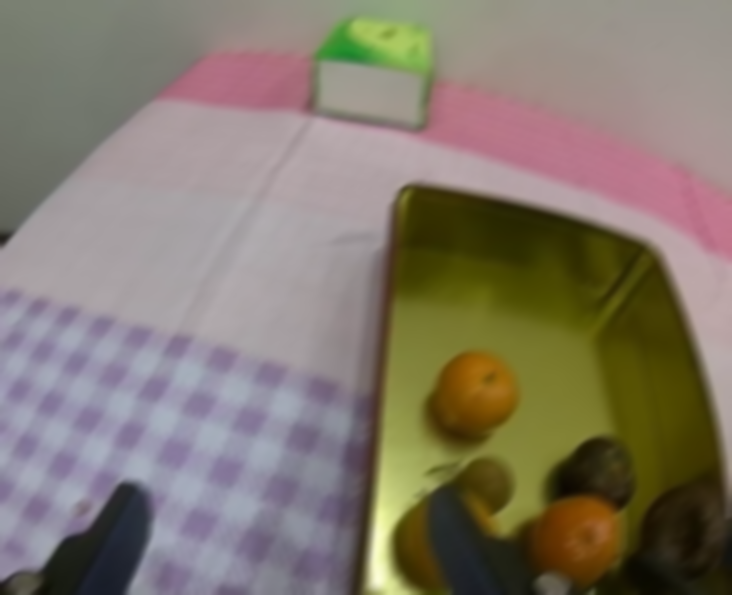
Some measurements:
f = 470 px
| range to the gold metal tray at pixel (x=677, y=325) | 22.5 centimetres |
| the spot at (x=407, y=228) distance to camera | 27.1 centimetres |
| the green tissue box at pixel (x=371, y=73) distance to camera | 35.2 centimetres |
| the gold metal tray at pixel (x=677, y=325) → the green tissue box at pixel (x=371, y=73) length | 28.7 centimetres |
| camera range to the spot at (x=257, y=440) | 19.4 centimetres |
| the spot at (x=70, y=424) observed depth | 18.5 centimetres |
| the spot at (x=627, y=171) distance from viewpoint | 41.2 centimetres |
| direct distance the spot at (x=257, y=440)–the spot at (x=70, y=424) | 9.5 centimetres |
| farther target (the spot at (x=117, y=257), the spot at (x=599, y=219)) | the spot at (x=599, y=219) |
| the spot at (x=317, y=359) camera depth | 22.5 centimetres |
